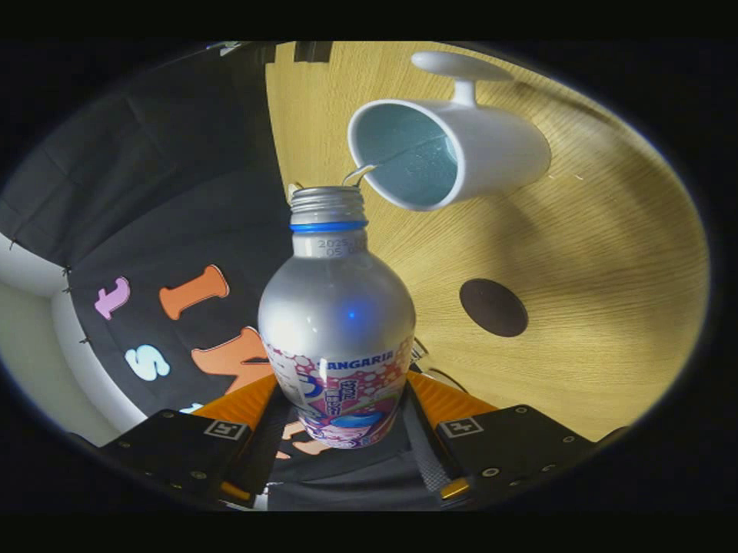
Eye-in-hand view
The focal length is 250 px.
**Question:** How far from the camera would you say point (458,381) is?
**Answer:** approx. 0.347 m

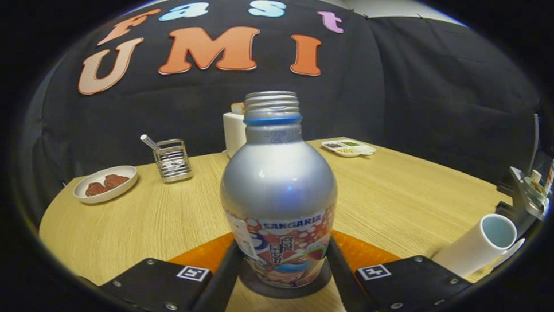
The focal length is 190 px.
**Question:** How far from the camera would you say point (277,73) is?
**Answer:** approx. 0.541 m

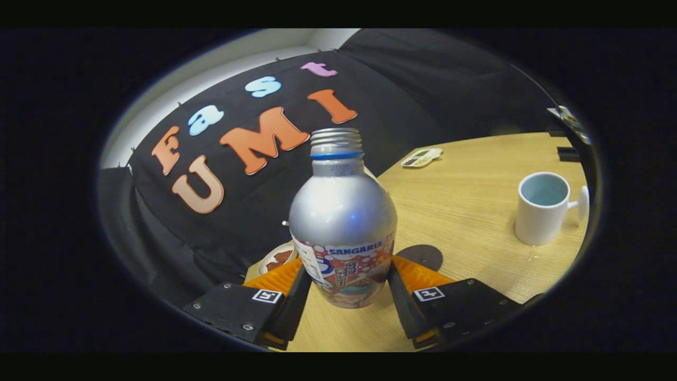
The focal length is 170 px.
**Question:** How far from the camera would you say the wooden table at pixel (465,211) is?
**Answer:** approx. 0.215 m

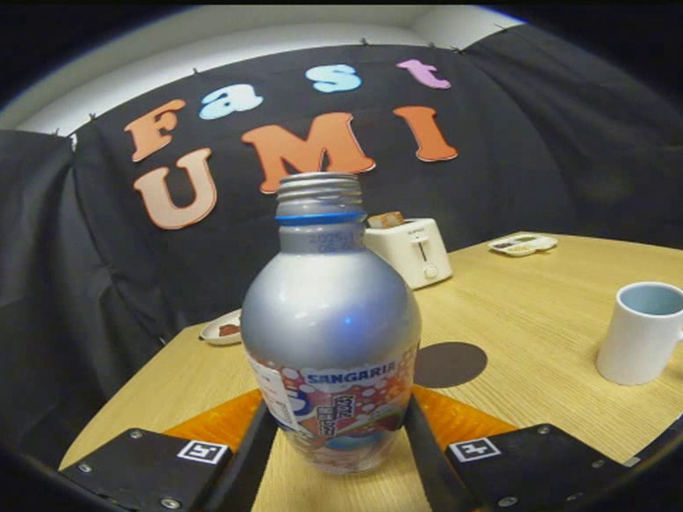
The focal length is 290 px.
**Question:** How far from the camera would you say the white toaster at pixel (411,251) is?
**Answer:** approx. 0.491 m

